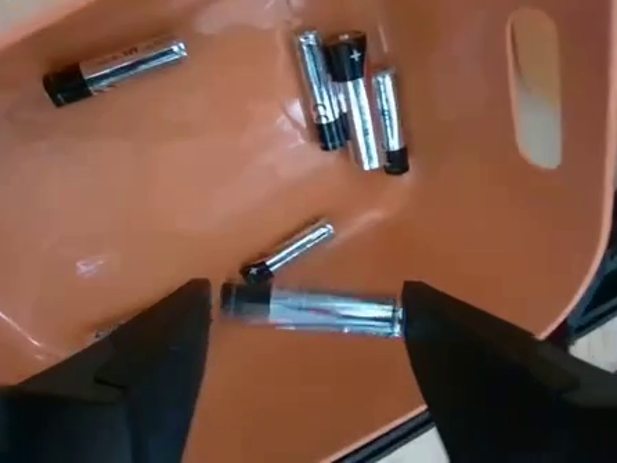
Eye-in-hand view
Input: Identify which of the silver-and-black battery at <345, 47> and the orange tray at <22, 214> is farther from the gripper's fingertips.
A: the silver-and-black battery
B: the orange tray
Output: B: the orange tray
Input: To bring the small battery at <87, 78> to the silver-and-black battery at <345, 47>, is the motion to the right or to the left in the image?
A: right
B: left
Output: A: right
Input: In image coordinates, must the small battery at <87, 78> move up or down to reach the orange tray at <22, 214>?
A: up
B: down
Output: B: down
